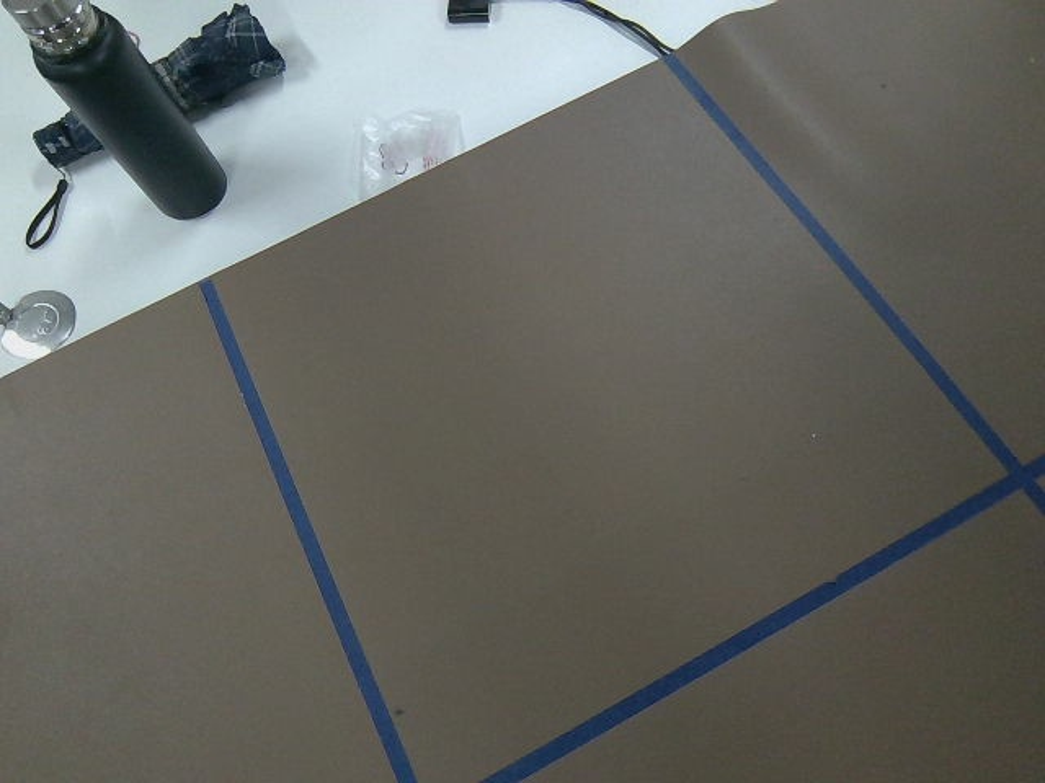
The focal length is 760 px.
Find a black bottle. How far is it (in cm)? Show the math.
Position in the image: (95, 69)
Endpoints: (84, 121), (152, 73)
Span in the image = √((152 − 84)² + (121 − 73)²) = 83 px
Physical span ≈ 6.7 cm
Depth = focal length × physical span / span in the image = 760 × 6.7 / 83 = 61.3 cm
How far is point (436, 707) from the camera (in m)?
0.440
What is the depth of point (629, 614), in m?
0.450
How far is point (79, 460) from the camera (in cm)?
52.1
